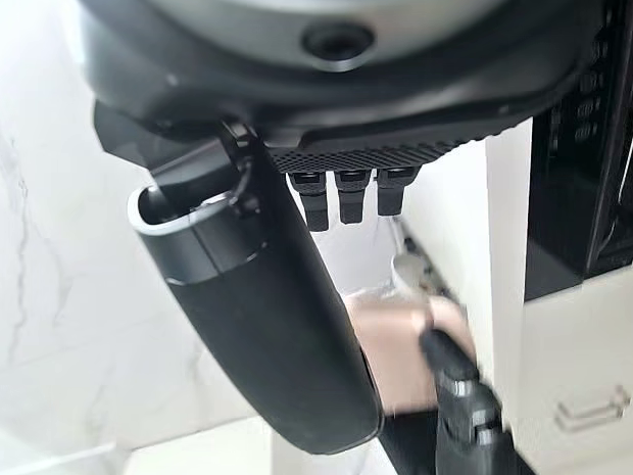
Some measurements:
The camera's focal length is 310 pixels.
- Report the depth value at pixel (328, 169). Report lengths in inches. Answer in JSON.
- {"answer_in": 3.9}
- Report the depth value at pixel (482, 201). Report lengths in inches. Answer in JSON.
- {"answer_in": 11.3}
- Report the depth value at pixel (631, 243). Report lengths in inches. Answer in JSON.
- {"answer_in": 15.4}
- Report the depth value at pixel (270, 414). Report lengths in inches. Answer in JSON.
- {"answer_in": 3.1}
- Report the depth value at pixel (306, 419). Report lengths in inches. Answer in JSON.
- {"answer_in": 3.2}
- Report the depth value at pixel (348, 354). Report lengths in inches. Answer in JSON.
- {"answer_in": 3.1}
